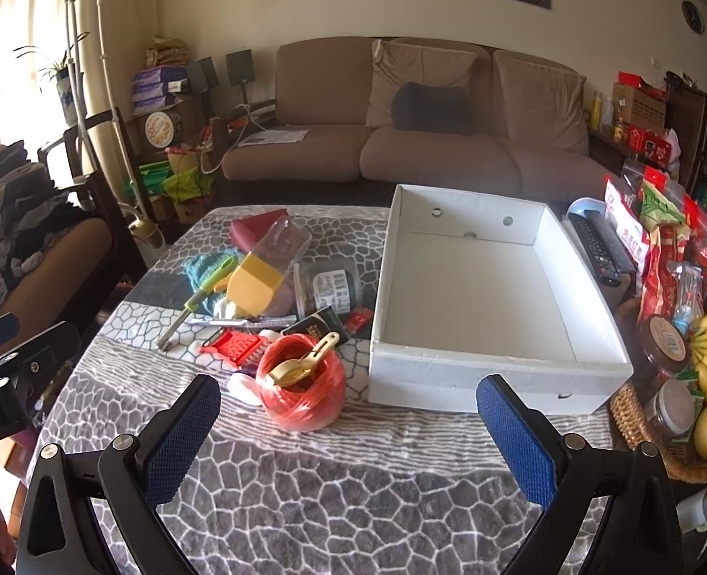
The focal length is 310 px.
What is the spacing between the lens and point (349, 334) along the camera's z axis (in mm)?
426

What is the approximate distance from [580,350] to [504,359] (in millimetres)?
210

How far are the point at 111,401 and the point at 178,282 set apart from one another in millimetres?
270

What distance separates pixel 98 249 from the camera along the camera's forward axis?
771 millimetres

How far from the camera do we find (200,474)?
0.897 ft

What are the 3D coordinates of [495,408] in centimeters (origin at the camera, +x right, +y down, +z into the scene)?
(5.0, 4.2, 9.5)

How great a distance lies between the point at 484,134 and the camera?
50.78 inches

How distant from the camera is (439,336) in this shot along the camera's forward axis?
412 mm

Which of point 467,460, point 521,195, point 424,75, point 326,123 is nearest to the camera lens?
point 467,460

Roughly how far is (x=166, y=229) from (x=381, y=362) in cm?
167.1

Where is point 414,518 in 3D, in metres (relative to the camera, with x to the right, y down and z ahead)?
(0.061, 0.230, 0.241)

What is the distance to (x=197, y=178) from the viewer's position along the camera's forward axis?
130.3 centimetres

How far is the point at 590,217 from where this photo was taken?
1.419ft

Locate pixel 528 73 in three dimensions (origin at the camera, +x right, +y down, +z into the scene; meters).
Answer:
(0.895, -1.078, 1.102)

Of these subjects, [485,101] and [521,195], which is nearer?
[521,195]

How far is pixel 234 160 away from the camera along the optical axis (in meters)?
1.163

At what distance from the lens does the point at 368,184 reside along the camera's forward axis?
3.715 ft

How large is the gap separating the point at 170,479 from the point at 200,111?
2093 mm

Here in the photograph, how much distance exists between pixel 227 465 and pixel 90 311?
0.877m

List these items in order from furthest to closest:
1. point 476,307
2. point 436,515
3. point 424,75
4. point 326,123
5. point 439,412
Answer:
point 326,123
point 424,75
point 476,307
point 439,412
point 436,515

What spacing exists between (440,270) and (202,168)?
1.256 metres

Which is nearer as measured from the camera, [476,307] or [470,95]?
[476,307]

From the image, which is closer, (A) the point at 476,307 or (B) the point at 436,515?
(B) the point at 436,515
